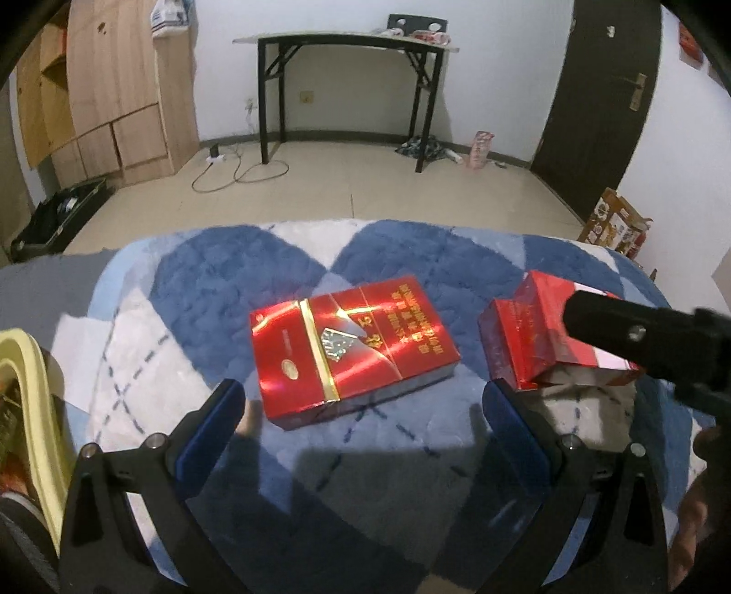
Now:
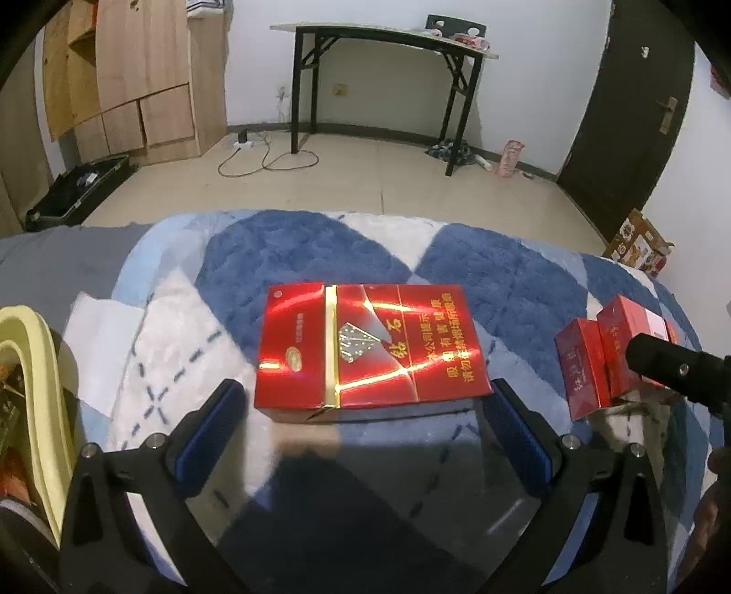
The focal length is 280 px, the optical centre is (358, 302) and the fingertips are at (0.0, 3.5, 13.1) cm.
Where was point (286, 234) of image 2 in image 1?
[222, 248]
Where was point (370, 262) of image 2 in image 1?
[290, 265]
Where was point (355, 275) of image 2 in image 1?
[276, 278]
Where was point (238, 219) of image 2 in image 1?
[186, 238]
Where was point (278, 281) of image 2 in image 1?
[212, 289]
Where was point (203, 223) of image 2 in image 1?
[157, 245]
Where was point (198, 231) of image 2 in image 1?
[150, 253]
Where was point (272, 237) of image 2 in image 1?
[210, 252]
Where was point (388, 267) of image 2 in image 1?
[307, 267]
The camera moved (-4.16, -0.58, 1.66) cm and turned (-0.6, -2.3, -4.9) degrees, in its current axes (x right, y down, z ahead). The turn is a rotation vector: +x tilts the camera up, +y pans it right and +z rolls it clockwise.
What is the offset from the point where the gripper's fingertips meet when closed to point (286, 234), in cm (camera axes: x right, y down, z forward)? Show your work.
In image 1: (222, 248)
Lens distortion: too large to triangulate
Depth ≈ 16.9 cm
Right of the camera ≈ -4.6 cm
Down from the camera ≈ -4.3 cm
Offset = (right, down, depth) − fingertips = (-4.6, -4.3, 16.9) − (0.0, 3.5, 13.1) = (-4.6, -7.8, 3.8) cm
Would the fingertips close on that exact spot? no
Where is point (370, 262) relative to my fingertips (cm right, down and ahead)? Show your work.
In image 1: (290, 265)
Lens distortion: small
Corrected for the turn = (290, 265) rotated by (0.6, 2.3, 4.9) degrees = (305, 257)
Shift in x = 305 − 370 = -65 px
Pixels from centre = 305 − 358 = -53 px
Depth = (focal length × move right − pixels from centre × move ahead) / shift = (280 × (-4.16) − (-53) × 1.66) / (-65) = (-1164.8 − (-87.98)) / (-65) = -1076.82 / (-65) = 16.6 cm
Right of the camera = (x − centre x) × depth / focal length = (370 − 358) × 16.6 / 280 = 0.7 cm
Down from the camera = (y − centre y) × depth / focal length = (262 − 302) × 16.6 / 280 = -2.4 cm
Offset = (right, down, depth) − fingertips = (0.7, -2.4, 16.6) − (0.0, 3.5, 13.1) = (0.7, -5.9, 3.5) cm
Would the fingertips close on that exact spot? no
